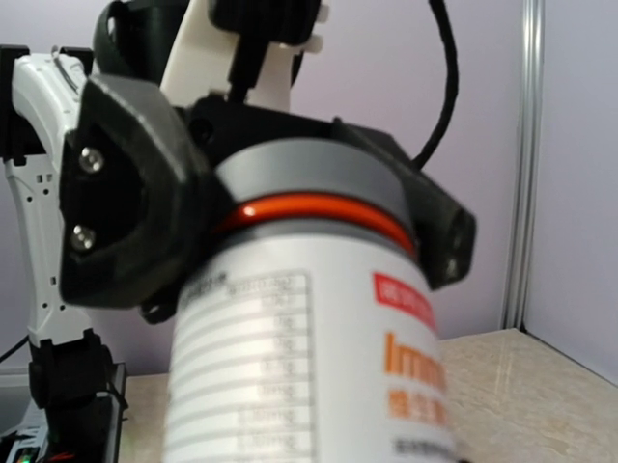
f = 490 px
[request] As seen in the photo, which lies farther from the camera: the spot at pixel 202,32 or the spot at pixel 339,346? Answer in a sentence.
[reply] In terms of distance to the camera, between the spot at pixel 202,32 and the spot at pixel 339,346 the larger belongs to the spot at pixel 202,32.
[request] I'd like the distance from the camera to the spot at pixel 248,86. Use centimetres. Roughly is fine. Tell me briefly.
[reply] The depth of the spot at pixel 248,86 is 16 centimetres.
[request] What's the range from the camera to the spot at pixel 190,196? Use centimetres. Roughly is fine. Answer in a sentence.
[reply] The spot at pixel 190,196 lies at roughly 8 centimetres from the camera.
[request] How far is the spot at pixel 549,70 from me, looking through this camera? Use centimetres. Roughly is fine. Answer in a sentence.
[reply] Seen from the camera, the spot at pixel 549,70 lies at a depth of 82 centimetres.
